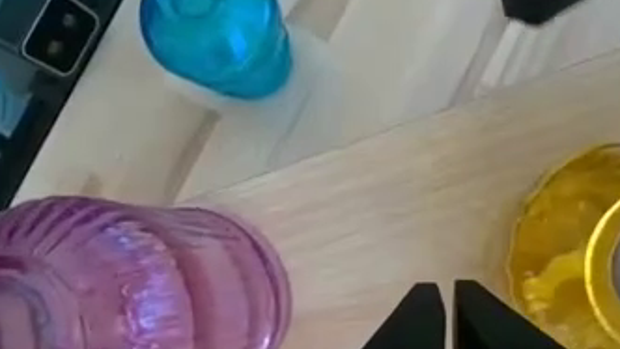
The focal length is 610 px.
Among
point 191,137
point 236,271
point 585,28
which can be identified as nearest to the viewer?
point 236,271

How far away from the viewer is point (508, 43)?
358 millimetres

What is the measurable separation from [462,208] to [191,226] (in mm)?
92

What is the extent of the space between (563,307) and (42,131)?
370mm

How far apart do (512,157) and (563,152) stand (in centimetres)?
1.8

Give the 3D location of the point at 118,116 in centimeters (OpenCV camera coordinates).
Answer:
(-11.8, -3.6, 40.2)

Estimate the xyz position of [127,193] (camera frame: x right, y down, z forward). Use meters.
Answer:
(-0.111, 0.012, 0.394)

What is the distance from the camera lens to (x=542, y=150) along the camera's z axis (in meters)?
0.207

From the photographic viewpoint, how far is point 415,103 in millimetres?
365

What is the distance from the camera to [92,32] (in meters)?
0.400

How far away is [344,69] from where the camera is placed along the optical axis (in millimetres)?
376

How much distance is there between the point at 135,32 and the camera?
40.7cm

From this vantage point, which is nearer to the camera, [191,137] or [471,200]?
[471,200]

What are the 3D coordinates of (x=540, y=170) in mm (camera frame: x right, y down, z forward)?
(81, -1, 206)

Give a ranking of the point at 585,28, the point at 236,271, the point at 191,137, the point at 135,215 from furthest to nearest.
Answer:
the point at 191,137 → the point at 585,28 → the point at 236,271 → the point at 135,215

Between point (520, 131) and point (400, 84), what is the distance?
6.49 inches

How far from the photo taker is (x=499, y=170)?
209 millimetres

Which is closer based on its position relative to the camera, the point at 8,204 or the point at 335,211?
the point at 335,211

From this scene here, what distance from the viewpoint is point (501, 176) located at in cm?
20.8

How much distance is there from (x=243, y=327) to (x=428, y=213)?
0.247 ft

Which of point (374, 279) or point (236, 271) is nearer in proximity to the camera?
point (236, 271)

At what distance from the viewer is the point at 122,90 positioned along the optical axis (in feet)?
1.324
